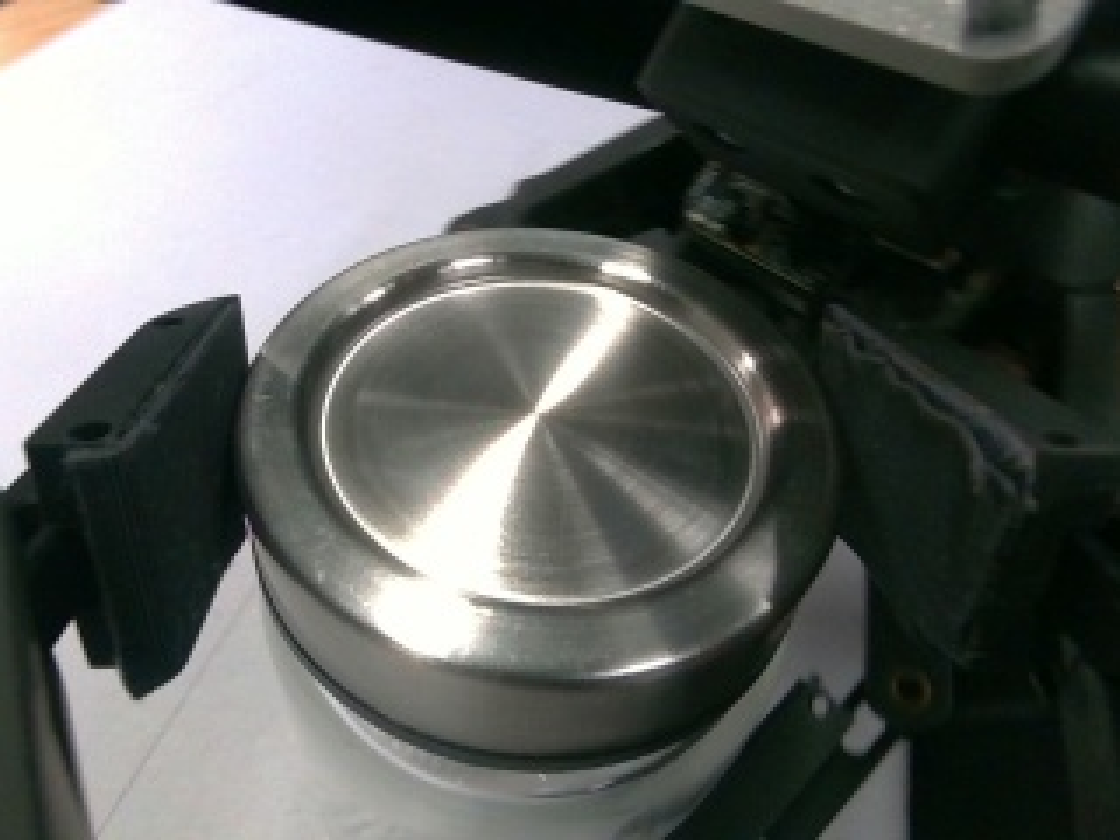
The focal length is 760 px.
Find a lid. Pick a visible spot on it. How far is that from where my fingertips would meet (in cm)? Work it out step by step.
Where the fingertips would meet: pixel (516, 387), depth ≈ 10.8 cm
Lid: pixel (537, 439), depth ≈ 9.3 cm
Forward = object depth - fingertip depth = 9.3 - 10.8 = -1.5 cm
Right of the fingertips ≈ 0.2 cm
Down from the fingertips ≈ 0.7 cm
Total distance = sqrt(forward^2 + right^2 + down^2) = sqrt((-1.5)^2 + 0.2^2 + 0.7^2) = 1.7 cm
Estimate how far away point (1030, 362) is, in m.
0.113
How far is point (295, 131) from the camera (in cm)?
40.8
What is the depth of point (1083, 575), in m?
0.071
